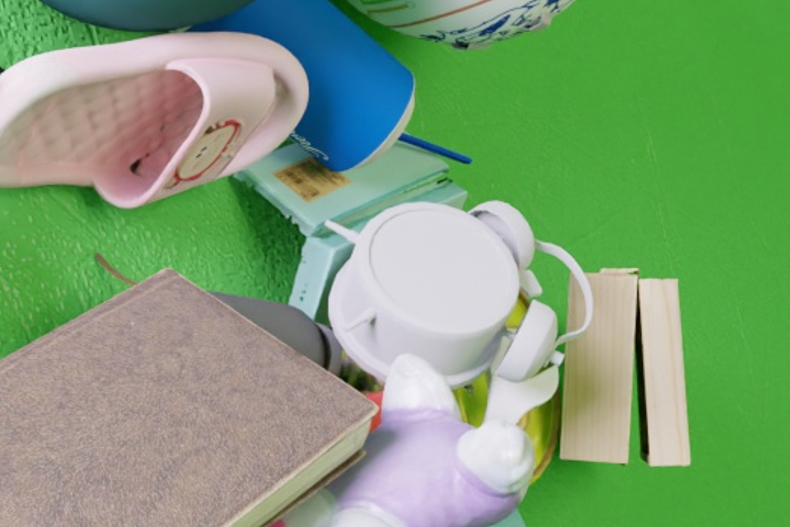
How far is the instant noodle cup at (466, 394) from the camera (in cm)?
90.7
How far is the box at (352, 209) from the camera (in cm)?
92.2
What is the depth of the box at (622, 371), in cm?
100.5
